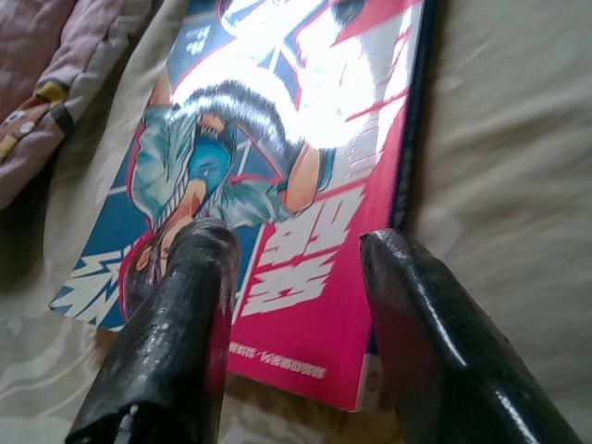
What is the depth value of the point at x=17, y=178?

about 0.232m

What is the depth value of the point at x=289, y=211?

about 0.145m

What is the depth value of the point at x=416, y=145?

about 0.136m

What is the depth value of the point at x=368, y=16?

about 0.160m

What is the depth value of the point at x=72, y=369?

about 0.181m

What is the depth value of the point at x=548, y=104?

about 0.117m

